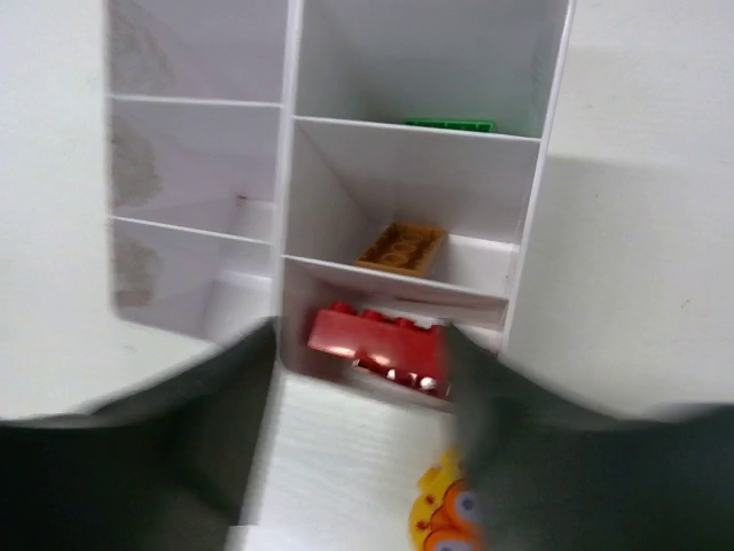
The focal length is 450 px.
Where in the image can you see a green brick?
(450, 125)

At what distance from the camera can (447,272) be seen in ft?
0.846

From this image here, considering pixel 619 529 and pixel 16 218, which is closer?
pixel 619 529

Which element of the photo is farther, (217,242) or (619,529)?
(217,242)

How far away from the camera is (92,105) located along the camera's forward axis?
14.45 inches

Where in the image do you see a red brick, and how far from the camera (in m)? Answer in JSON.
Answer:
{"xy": [379, 340], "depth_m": 0.200}

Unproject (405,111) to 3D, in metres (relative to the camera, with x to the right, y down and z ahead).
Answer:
(0.015, -0.083, 0.233)

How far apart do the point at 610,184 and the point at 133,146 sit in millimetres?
253

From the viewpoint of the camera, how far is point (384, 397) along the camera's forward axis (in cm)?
18.6

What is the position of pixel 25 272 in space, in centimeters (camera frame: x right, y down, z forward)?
(-26.7, 0.0, 33.7)

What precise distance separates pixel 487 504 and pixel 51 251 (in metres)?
0.375

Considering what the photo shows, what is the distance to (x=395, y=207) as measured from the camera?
0.793 ft

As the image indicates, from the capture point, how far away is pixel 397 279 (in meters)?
0.173

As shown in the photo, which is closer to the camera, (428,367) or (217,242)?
(428,367)

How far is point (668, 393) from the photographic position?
0.719 feet

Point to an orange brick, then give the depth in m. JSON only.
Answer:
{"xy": [400, 246], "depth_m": 0.239}

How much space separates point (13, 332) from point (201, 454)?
13.35 inches

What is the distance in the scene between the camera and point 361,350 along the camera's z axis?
20.0 cm

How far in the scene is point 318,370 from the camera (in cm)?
20.4

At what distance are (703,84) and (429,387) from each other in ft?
0.767
